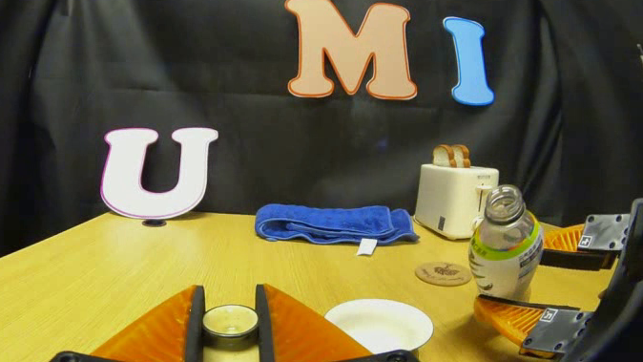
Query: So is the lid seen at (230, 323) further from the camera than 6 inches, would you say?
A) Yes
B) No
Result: B)
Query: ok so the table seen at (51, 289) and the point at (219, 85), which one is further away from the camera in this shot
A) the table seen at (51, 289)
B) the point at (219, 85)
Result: B)
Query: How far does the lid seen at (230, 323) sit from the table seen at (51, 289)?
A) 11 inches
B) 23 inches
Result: A)
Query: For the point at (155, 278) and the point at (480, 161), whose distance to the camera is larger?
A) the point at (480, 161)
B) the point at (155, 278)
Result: A)
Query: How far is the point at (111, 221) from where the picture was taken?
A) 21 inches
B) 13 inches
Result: A)
